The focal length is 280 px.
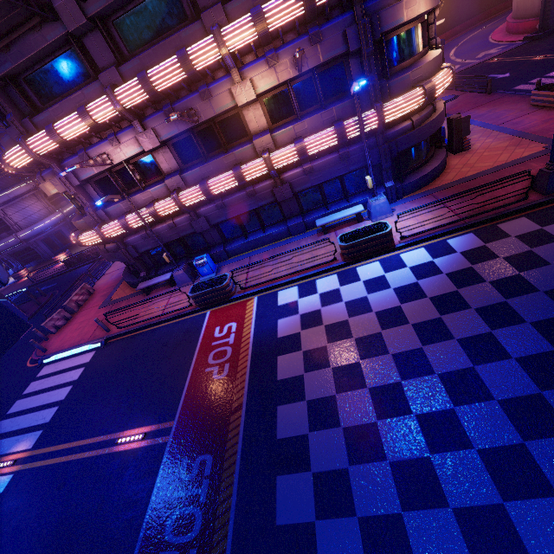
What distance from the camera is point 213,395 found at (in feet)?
31.8

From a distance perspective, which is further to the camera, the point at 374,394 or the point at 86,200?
the point at 86,200

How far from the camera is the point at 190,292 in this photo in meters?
13.9

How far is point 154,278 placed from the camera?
1720cm

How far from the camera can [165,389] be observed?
35.4 ft

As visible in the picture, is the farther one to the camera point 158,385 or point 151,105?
point 151,105

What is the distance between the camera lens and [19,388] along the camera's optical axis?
1512 centimetres

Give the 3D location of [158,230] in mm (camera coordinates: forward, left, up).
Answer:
(16000, 6825, 2675)

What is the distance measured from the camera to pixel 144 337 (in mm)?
14258

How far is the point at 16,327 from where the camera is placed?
15.9 ft

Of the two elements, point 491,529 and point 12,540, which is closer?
point 491,529

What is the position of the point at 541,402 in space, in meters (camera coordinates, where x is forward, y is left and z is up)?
(6.08, -5.81, -2.75)

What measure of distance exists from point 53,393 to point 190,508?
1077cm

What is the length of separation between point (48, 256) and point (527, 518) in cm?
4934

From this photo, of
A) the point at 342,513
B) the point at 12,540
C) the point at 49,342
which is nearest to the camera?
the point at 342,513

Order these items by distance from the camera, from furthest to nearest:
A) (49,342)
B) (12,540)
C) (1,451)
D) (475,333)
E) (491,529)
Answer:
(49,342), (1,451), (12,540), (475,333), (491,529)

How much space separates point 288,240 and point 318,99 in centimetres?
693

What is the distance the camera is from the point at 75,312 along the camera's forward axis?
19.8 metres

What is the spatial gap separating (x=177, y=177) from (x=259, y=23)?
7.26 m

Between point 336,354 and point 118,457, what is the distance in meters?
8.00

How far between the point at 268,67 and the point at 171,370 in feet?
43.3

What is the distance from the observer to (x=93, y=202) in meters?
15.3

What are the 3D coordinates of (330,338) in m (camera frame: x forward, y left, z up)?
(9.61, -1.85, -2.15)
